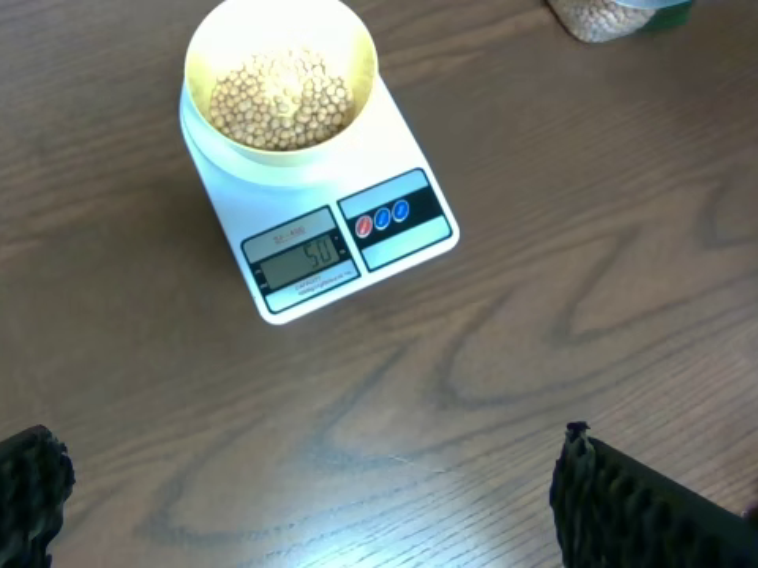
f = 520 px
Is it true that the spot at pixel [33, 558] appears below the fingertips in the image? Yes.
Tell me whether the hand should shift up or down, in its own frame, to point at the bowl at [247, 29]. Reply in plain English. Move the gripper up.
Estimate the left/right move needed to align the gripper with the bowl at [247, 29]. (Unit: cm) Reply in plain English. That's 4.7 cm left.
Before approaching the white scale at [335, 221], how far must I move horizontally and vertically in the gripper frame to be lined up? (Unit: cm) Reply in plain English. You'd move 1.3 cm right and 4.5 cm down.
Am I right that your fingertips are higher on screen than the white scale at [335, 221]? No.
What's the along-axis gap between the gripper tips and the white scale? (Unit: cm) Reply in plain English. That'd be 26.8 cm.
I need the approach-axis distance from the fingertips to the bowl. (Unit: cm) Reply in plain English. 31.3 cm from the fingertips.
